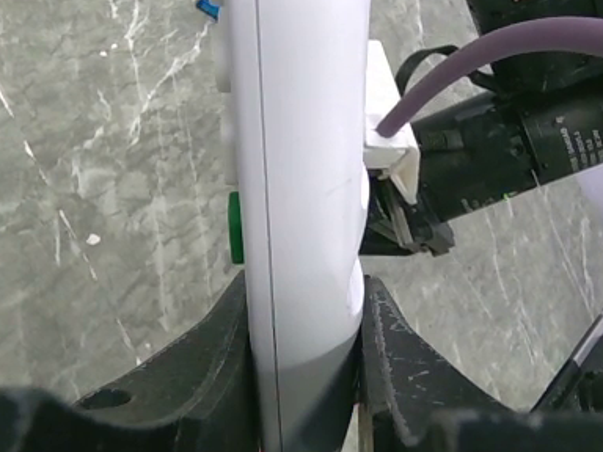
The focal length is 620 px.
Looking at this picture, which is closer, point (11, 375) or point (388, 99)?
point (388, 99)

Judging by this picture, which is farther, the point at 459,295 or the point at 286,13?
the point at 459,295

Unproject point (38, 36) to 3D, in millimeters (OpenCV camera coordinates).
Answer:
(-148, -107, 353)

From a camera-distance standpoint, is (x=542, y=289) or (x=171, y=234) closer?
(x=171, y=234)

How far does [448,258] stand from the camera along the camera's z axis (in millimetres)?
504

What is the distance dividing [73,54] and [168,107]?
0.203 feet

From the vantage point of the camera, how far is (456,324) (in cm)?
47.7

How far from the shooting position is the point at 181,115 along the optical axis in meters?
0.394

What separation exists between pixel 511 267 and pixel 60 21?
0.418 m

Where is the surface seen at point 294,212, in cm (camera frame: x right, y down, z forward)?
(-0.1, -0.2, 8.4)

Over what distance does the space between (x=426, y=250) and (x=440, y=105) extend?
0.280m

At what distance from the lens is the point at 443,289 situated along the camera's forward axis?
0.485 meters

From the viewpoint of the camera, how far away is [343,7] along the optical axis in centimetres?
7.0

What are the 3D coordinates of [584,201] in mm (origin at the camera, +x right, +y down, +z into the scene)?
(343, -29, 720)

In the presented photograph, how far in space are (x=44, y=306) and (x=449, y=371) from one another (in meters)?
0.254

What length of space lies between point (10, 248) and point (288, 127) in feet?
0.855

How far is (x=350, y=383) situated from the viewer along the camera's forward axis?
0.110 m

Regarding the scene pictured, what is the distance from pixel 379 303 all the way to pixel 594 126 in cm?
21.0

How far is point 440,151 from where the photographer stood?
0.298 meters

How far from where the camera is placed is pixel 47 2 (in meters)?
0.366

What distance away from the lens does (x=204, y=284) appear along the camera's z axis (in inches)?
13.99

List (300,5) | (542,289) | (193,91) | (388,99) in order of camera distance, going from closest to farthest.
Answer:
(300,5), (388,99), (193,91), (542,289)

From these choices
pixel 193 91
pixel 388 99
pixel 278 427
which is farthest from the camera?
pixel 193 91
